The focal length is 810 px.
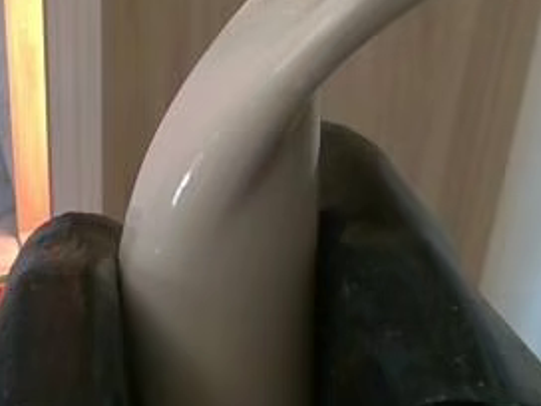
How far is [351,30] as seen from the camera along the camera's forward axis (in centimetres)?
6.5

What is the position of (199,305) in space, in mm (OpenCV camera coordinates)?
(-6, 9, 71)

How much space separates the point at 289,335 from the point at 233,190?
0.051 feet

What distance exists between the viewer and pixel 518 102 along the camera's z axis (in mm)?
812

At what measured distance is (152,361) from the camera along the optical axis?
0.243ft

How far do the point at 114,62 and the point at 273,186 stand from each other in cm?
61.1

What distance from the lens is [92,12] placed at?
671mm

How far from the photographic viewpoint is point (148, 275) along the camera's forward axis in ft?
0.235

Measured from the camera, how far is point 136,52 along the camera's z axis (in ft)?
2.156

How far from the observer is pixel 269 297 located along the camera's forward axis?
2.84 inches

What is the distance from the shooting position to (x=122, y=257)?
0.074m

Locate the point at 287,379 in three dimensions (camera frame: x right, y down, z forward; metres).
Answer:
(0.001, 0.016, 0.076)

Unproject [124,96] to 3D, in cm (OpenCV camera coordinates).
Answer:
(-12.3, -9.0, 67.0)

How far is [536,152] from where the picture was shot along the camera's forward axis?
82.8cm
